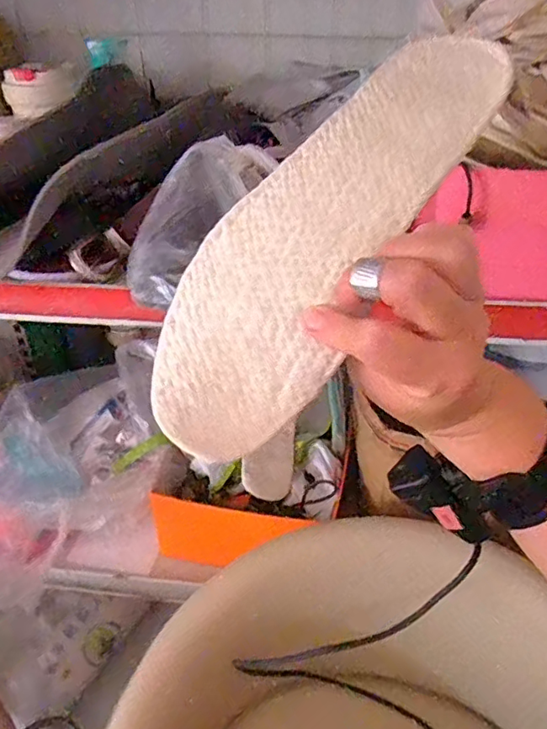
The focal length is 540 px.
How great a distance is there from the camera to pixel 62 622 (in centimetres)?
95.9

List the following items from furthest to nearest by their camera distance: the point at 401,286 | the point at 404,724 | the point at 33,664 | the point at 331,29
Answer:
the point at 33,664, the point at 331,29, the point at 404,724, the point at 401,286

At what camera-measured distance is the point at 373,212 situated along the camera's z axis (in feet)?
0.829

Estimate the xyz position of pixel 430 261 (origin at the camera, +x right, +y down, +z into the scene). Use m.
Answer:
(0.062, -0.041, 0.215)

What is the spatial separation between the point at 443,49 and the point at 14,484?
637 mm

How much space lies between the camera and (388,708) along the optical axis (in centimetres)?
56.8

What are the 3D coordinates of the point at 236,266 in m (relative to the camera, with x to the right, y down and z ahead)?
(-0.017, -0.046, 0.255)

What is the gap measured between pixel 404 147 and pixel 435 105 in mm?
31

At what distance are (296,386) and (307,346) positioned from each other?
2.0 cm

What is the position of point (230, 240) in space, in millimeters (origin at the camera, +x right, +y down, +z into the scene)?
(-21, -59, 258)

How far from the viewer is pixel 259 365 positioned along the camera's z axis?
25.5 centimetres

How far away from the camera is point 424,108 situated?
0.268m

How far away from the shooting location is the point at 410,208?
25.3cm

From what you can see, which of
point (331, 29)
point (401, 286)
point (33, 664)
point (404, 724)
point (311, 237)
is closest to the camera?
point (401, 286)

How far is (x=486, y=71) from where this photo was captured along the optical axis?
26.9 cm

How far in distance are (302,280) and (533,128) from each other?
26.1 centimetres

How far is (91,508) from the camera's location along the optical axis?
0.658 meters

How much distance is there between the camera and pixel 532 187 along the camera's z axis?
41.4cm

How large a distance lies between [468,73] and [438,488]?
232mm

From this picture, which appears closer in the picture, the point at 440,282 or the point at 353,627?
the point at 440,282

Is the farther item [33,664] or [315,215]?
[33,664]

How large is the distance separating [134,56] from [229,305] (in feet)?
1.757

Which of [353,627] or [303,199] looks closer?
[303,199]
